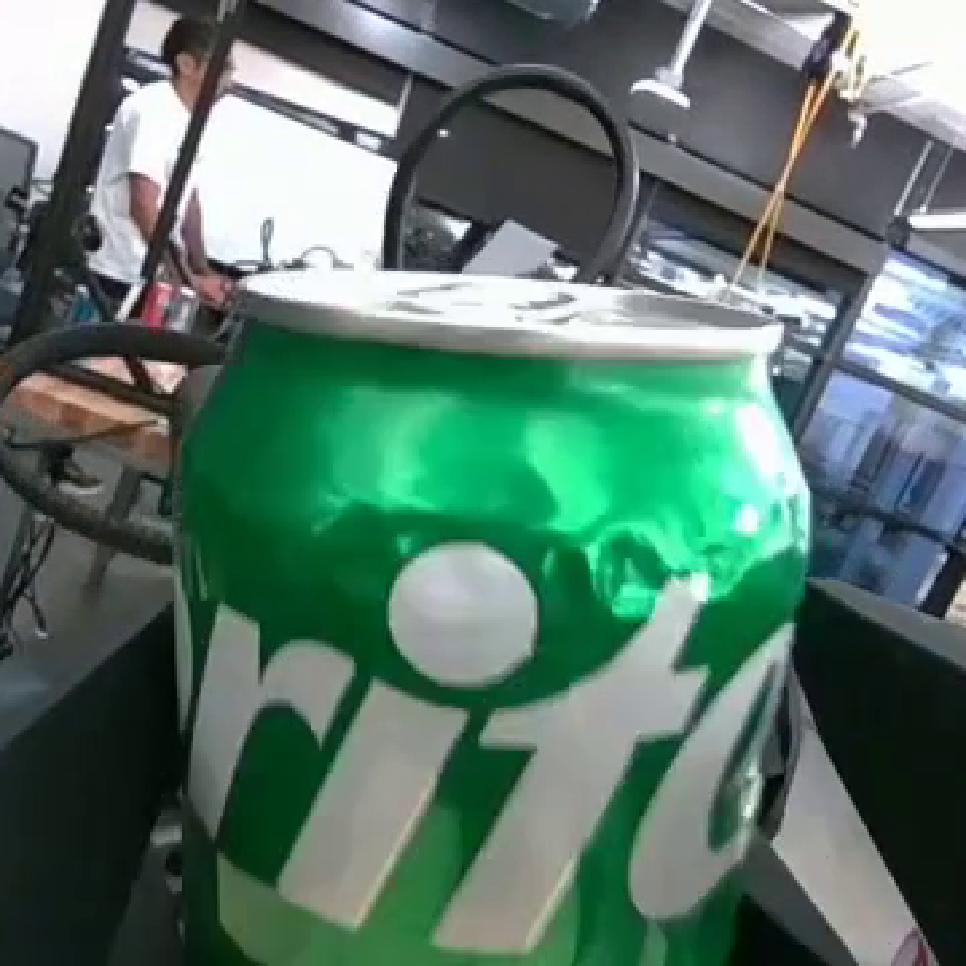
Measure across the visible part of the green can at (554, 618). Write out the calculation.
Real span ≈ 5.4 cm
Endpoints: (181, 618), (790, 618)
Span in the image = 790 - 181 = 609 px
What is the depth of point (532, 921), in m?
0.070
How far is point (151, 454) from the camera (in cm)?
149.2
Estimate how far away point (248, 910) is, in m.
0.076
